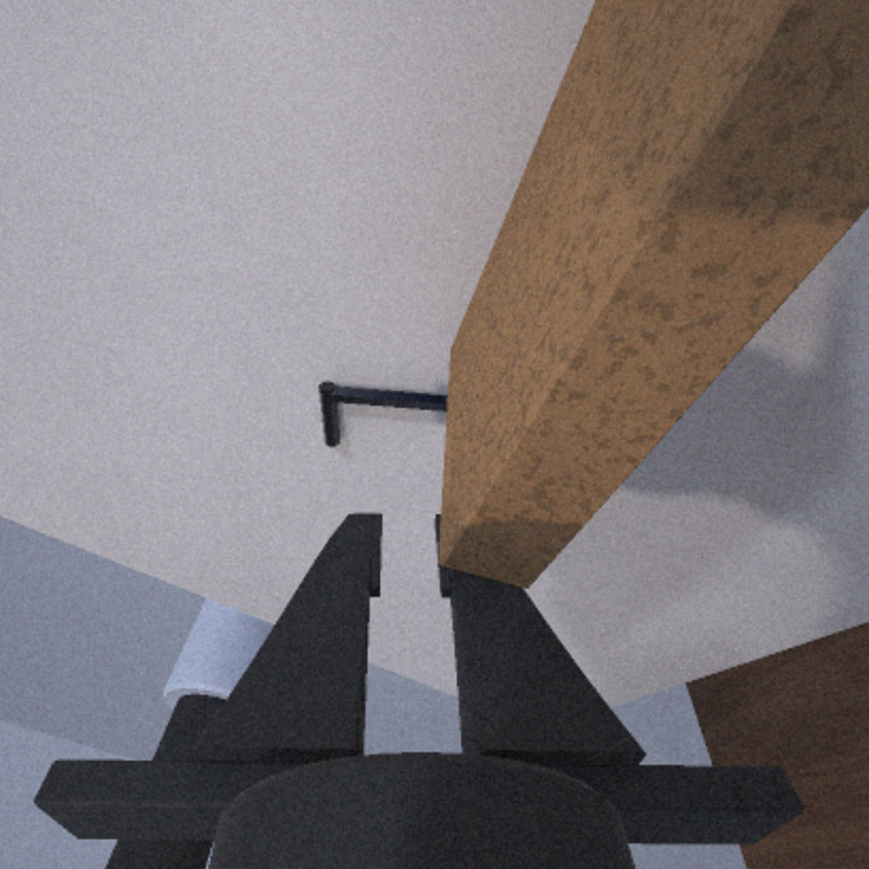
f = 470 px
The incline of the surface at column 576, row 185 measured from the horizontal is 90°.
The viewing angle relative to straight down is 41°.
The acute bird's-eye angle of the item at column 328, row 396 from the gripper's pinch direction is 0°.
